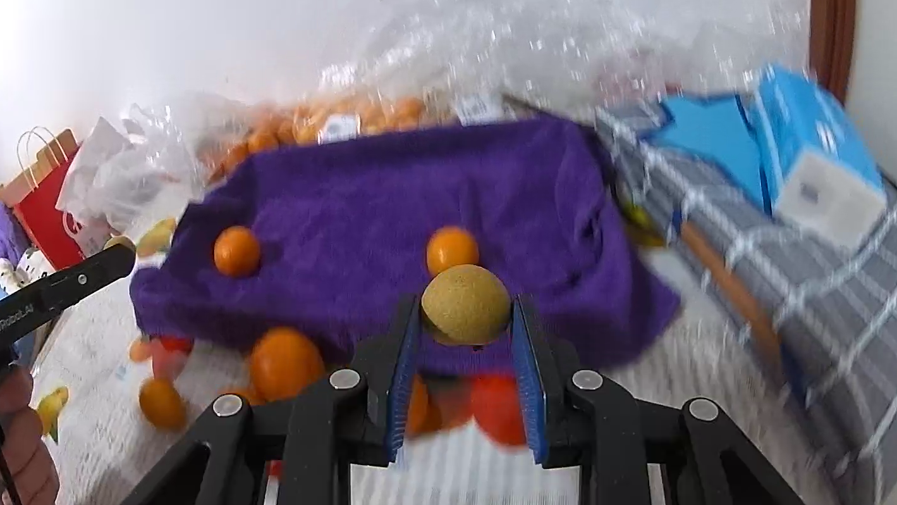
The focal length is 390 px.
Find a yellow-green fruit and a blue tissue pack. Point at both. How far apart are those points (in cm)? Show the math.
Yellow-green fruit: at (466, 306), depth ~ 11.3 cm
Blue tissue pack: at (790, 123), depth ~ 19.2 cm
Difference across the image ~ 23.6 cm
Depth difference = 19.2 - 11.3 = 7.9 cm
Distance = sqrt(difference across the image**2 + depth difference**2) = sqrt(23.6**2 + 7.9**2) = 24.9 cm
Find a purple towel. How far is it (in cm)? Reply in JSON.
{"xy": [344, 220], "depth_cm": 30.8}
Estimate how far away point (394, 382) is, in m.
0.077
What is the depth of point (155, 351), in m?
0.217
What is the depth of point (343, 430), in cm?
6.5
